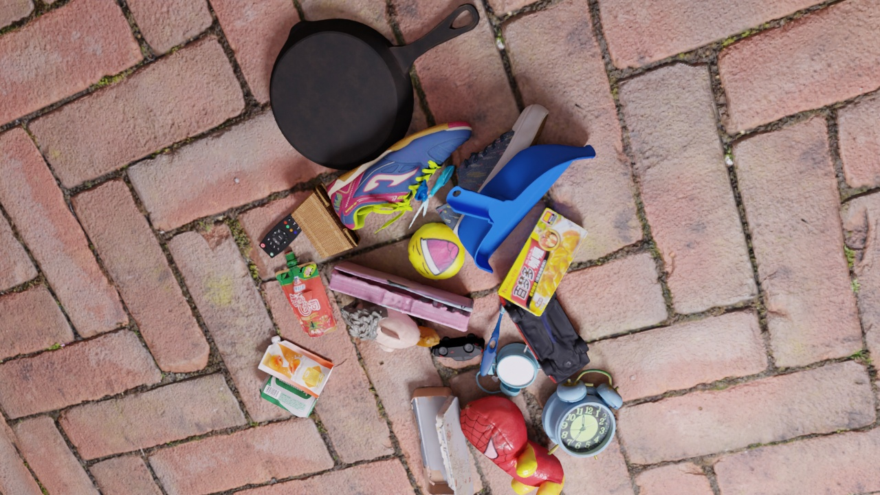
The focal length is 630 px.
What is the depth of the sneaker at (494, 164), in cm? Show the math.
Edges: (542, 105), (441, 220)
True size across the line of sight ≈ 22.6 cm
Size in the image = √((542 - 441)² + (220 - 105)²) = 153 px
Depth = focal length · true size / size in the image = 630 · 22.6 / 153 = 93.1 cm
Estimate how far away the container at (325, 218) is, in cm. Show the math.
Edges: (314, 188), (356, 247)
True size across the line of sight ≈ 11.5 cm
Size in the image = √((356 - 314)² + (247 - 188)²) = 72 px
Depth = focal length · true size / size in the image = 630 · 11.5 / 72 = 100.6 cm
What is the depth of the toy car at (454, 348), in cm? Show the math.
Edges: (430, 352), (484, 344)
True size across the line of sight ≈ 9.2 cm
Size in the image = √((484 - 430)² + (352 - 344)²) = 55 px
Depth = focal length · true size / size in the image = 630 · 9.2 / 55 = 105.4 cm
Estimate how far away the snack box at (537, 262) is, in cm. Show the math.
Edges: (568, 218), (518, 306)
True size across the line of sight ≈ 15.4 cm
Size in the image = √((568 - 518)² + (306 - 218)²) = 101 px
Depth = focal length · true size / size in the image = 630 · 15.4 / 101 = 96.1 cm
